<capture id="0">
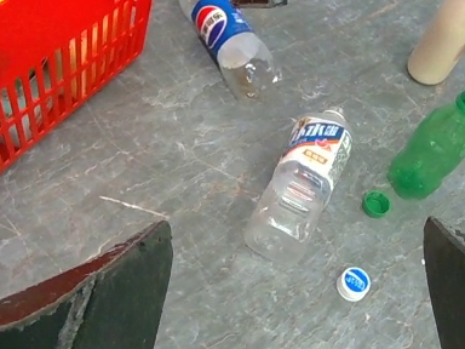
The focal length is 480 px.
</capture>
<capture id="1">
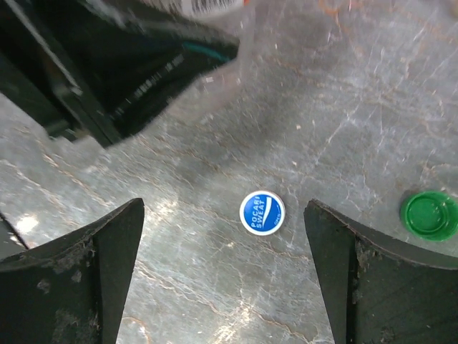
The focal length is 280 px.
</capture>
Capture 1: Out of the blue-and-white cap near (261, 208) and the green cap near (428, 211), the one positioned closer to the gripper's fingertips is the blue-and-white cap.
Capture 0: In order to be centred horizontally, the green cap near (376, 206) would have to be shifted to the left.
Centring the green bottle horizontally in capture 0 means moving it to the left.
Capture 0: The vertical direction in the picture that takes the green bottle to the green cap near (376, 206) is down.
